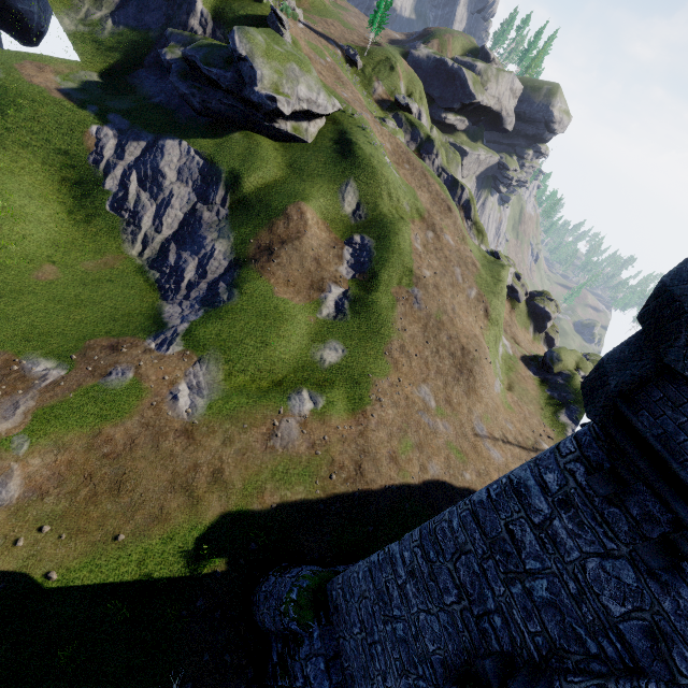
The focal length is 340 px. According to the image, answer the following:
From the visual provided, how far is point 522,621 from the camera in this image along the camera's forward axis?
21.2 feet

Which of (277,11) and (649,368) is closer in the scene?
(649,368)

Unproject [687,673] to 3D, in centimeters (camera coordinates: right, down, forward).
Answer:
(453, 435, 454)

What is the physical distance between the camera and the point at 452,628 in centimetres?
784

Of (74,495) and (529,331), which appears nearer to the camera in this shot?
(74,495)

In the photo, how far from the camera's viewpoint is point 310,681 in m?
11.6

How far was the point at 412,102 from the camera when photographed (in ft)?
174

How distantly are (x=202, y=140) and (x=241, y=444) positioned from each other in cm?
2964

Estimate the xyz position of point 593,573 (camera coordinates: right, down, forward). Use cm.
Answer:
(403, 370, 555)

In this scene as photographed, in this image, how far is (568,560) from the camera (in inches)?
232

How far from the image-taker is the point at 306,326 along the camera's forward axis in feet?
87.9

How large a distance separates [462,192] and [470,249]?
55.9 feet

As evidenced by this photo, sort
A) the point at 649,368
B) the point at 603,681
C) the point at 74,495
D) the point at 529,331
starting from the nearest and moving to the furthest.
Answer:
the point at 649,368 → the point at 603,681 → the point at 74,495 → the point at 529,331

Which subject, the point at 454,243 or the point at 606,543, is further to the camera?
the point at 454,243

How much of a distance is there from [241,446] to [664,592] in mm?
17132

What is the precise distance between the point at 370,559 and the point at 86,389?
16.9 m

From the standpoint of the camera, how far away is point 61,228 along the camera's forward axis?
28469mm

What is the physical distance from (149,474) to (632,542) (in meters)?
17.8

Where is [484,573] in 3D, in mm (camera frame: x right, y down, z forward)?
(2960, 4842, 7258)

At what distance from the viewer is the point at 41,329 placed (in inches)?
857

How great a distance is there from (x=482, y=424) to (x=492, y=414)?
2.47 metres

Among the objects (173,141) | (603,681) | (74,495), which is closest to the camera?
(603,681)

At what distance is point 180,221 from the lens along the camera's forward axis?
3139 centimetres
